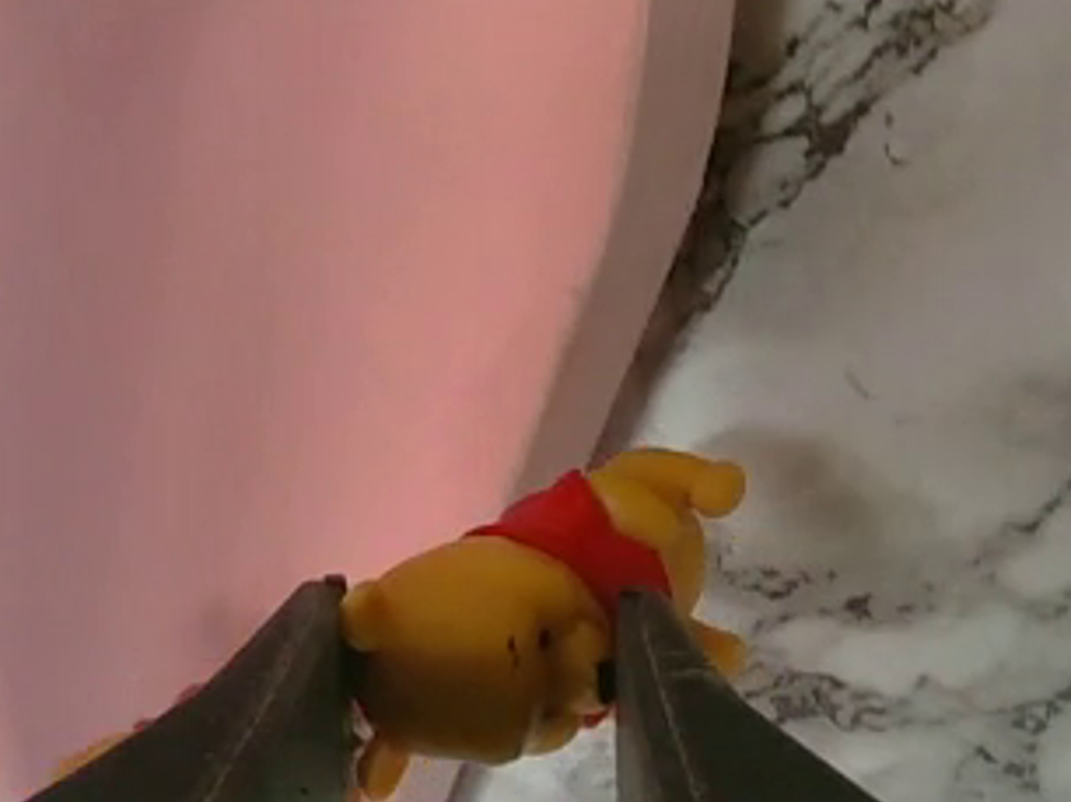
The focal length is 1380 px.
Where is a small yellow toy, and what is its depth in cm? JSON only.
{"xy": [474, 635], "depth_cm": 13.7}
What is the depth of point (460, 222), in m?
0.177
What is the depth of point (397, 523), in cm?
20.7
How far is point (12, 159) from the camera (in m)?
0.272
